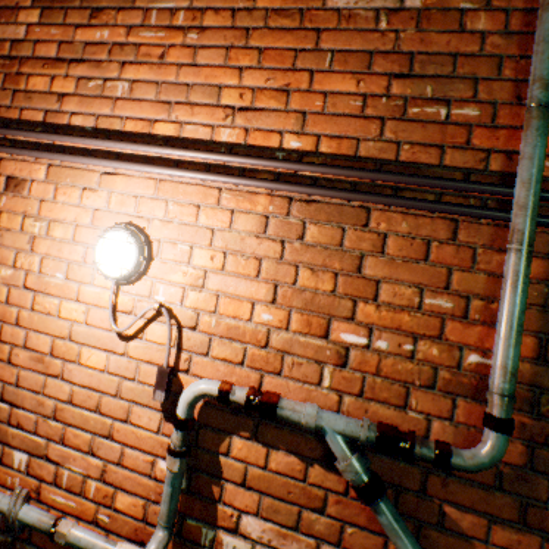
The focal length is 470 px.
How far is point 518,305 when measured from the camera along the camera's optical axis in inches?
68.2

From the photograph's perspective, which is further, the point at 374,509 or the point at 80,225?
the point at 80,225

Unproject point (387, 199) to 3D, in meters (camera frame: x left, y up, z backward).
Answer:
(-0.43, 0.30, -1.86)

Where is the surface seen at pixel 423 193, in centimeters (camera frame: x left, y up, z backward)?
(-56, 33, -187)

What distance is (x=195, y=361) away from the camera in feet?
6.77

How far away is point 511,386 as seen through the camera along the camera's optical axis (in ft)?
5.74

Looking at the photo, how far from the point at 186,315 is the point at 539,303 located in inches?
52.6

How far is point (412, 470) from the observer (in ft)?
6.26

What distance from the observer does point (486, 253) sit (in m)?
1.84

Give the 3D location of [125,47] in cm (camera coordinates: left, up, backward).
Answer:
(73, 111, -211)

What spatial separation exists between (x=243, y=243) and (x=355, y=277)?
48cm

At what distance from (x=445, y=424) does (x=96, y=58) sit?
2201 millimetres

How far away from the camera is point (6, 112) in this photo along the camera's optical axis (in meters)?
2.25

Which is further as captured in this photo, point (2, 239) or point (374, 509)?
point (2, 239)

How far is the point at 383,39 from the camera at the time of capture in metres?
1.88

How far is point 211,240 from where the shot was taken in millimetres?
2040

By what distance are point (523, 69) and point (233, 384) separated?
5.37ft

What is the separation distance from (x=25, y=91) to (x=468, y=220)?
2179 millimetres

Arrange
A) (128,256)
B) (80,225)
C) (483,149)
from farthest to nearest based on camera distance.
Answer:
(80,225), (128,256), (483,149)

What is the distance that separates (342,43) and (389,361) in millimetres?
1297

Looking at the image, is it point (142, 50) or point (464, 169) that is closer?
point (464, 169)

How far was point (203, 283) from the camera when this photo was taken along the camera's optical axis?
2050 millimetres

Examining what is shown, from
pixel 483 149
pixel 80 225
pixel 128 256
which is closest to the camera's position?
pixel 483 149
